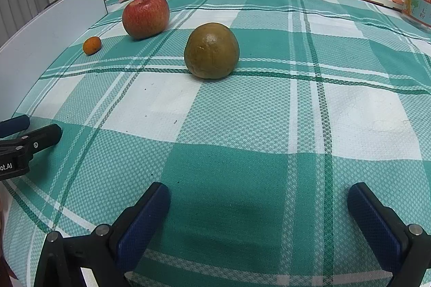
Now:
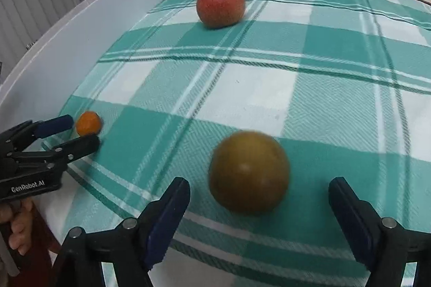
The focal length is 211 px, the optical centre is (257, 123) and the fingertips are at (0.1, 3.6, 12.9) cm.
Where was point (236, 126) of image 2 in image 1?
[134, 134]
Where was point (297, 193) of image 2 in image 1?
[185, 203]
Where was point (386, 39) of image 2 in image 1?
[313, 35]
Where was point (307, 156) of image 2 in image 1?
[198, 161]
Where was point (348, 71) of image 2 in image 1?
[261, 69]
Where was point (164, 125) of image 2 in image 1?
[77, 137]
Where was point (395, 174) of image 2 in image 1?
[310, 175]
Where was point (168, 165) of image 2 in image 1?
[75, 176]
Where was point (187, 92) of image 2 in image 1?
[100, 103]
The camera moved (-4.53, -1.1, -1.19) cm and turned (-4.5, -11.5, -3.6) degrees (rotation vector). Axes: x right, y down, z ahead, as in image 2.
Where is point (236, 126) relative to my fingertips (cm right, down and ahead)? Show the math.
Same point in image 1: (134, 134)
Lens distortion: too large to triangulate
Estimated depth: about 16.4 cm
Right of the camera = (x - centre x) * depth / focal length = (236 - 257) * 16.4 / 211 = -1.6 cm
Down from the camera = (y - centre y) * depth / focal length = (126 - 123) * 16.4 / 211 = 0.2 cm
From the fingertips = (right, down, depth) - fingertips = (-1.6, 0.2, 16.4) - (0.1, 3.6, 12.9) = (-1.7, -3.4, 3.5) cm
Between the fingers? no
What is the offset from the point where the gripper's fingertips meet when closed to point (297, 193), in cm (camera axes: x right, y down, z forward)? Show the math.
Same point in image 1: (185, 203)
Lens distortion: too large to triangulate
Estimated depth: about 12.6 cm
Right of the camera: about 2.5 cm
Down from the camera: about 4.4 cm
From the fingertips = (right, down, depth) - fingertips = (2.5, 4.4, 12.6) - (0.1, 3.6, 12.9) = (2.4, 0.8, -0.3) cm
Between the fingers? maybe
